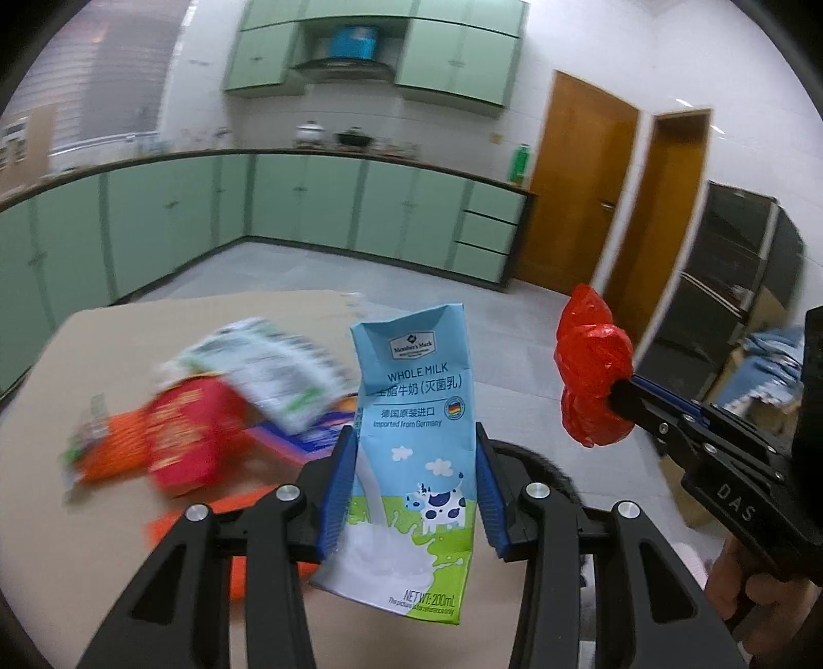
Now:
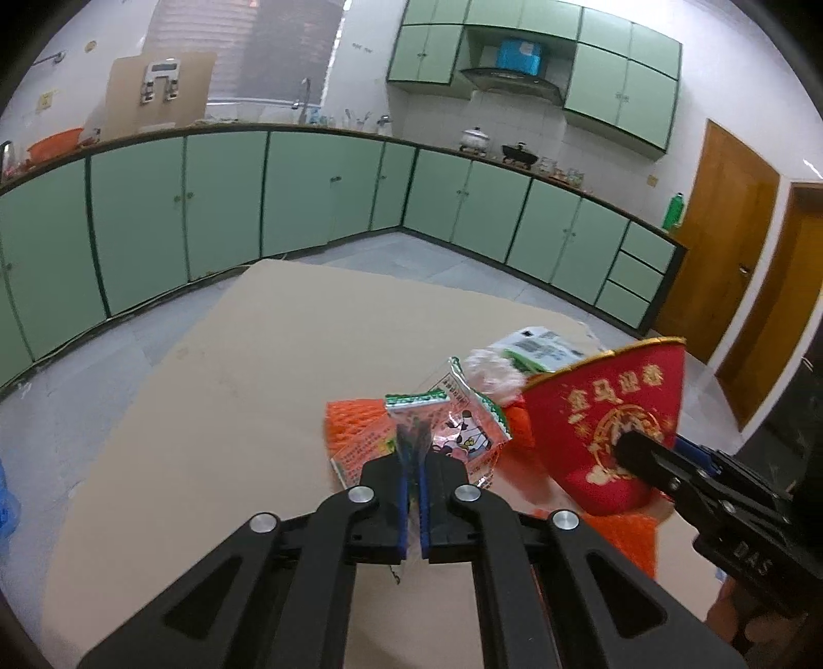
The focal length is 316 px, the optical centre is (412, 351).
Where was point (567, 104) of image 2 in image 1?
[400, 80]
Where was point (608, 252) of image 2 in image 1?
[452, 215]
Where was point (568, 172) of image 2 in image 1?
[403, 146]
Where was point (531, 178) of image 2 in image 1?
[365, 160]
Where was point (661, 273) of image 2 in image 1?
[513, 224]
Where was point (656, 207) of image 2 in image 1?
[501, 162]
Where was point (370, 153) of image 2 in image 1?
[205, 170]
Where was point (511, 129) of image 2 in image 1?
[347, 116]
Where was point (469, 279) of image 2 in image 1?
[314, 273]
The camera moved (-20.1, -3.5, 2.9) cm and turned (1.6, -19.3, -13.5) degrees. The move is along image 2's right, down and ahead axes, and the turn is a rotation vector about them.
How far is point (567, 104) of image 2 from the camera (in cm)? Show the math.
Same point in image 1: (400, 80)
Lens distortion: too large to triangulate
Depth ≈ 145.8 cm
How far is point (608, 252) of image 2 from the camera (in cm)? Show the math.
Same point in image 1: (452, 215)
Lens distortion: too large to triangulate
Depth ≈ 172.5 cm
